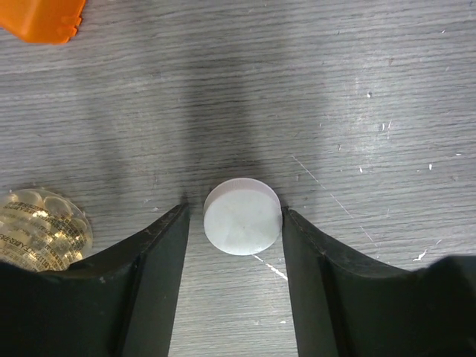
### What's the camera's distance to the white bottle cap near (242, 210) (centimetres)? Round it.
~14 centimeters

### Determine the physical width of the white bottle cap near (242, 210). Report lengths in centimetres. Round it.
~4 centimeters

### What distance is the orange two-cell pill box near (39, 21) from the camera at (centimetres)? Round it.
~9 centimeters

